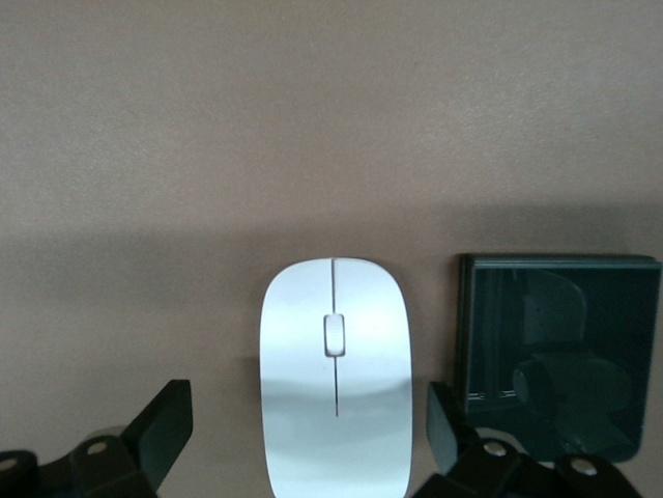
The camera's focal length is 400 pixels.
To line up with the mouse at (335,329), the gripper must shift right.
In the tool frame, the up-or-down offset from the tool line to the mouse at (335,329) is 3.7 centimetres up.
